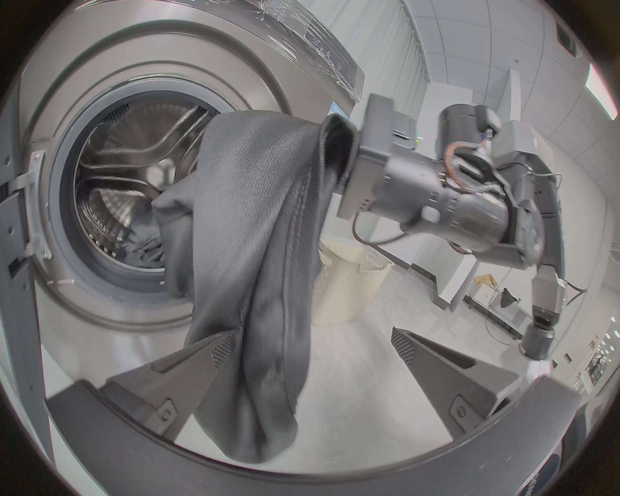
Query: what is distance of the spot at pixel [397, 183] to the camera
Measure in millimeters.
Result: 94 millimeters
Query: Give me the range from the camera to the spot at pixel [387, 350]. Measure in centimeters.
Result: 68.7 centimeters
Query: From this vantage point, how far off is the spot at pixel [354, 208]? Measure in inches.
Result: 4.5 inches
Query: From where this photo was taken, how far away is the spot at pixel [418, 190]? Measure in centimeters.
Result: 9.3 centimeters
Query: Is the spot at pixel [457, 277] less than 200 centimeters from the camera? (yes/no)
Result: yes
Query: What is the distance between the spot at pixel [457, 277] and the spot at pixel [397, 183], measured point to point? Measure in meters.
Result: 1.841 meters
